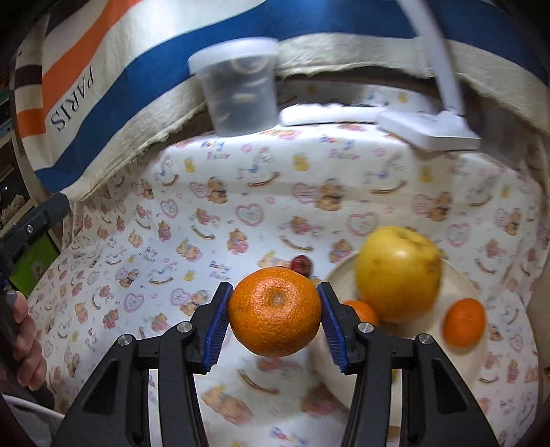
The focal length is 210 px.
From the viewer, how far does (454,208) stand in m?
0.17

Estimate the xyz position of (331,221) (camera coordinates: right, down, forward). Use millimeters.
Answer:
(62, -11, 229)

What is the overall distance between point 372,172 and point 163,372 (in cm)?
21.7

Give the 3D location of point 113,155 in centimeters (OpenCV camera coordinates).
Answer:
(-21.8, -10.3, 20.9)

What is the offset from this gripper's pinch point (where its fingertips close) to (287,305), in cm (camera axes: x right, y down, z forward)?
(0.5, -0.2, -3.6)

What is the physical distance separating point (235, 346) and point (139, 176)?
269 millimetres

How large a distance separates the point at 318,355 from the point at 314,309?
0.290 feet

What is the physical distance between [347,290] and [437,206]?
5.49 inches

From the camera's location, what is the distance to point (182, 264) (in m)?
0.27

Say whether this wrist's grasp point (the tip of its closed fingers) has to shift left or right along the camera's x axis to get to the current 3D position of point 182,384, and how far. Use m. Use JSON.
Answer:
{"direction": "left", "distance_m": 0.030}

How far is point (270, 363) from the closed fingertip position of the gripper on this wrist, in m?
0.09

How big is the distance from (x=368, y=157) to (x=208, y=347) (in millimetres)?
196

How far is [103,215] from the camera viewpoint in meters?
0.34

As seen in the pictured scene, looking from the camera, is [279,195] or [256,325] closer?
[256,325]

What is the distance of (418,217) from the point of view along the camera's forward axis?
7.72 inches

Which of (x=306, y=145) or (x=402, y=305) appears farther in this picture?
(x=306, y=145)

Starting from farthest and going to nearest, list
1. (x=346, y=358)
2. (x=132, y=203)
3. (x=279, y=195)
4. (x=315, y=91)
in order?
1. (x=132, y=203)
2. (x=315, y=91)
3. (x=279, y=195)
4. (x=346, y=358)

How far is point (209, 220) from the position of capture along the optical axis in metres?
0.28

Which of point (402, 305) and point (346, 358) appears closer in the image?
point (346, 358)

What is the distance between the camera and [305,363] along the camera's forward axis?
16.0 centimetres

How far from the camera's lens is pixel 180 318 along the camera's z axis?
20.6 centimetres

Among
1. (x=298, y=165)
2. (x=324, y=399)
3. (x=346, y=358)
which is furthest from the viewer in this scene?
(x=298, y=165)

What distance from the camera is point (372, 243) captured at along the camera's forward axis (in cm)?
17.1

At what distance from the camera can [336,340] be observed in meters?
0.08

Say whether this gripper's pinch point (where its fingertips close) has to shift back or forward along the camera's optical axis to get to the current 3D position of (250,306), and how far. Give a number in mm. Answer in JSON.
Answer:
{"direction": "back", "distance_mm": 35}

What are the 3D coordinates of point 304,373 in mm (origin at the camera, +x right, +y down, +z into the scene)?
(26, 123, 153)

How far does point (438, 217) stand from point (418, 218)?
28mm
